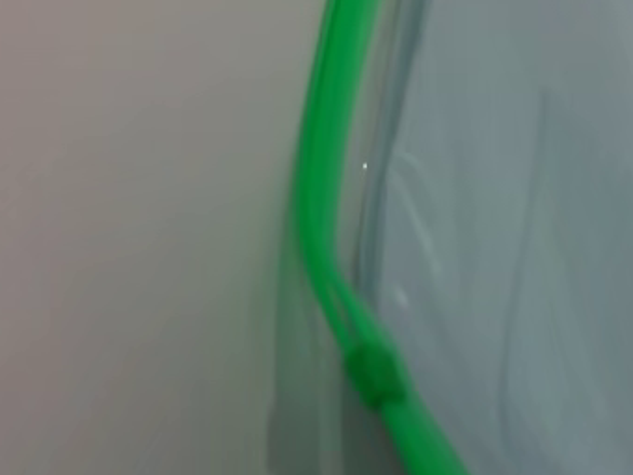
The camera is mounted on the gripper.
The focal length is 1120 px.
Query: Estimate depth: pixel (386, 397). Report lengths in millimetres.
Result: 224 millimetres
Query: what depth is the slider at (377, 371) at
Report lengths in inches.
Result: 8.8 inches
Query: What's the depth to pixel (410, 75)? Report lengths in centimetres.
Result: 25.7 centimetres
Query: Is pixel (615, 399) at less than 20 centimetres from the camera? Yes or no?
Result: No
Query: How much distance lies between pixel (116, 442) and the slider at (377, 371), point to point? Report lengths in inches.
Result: 2.3 inches
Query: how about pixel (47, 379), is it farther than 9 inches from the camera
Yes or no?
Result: No
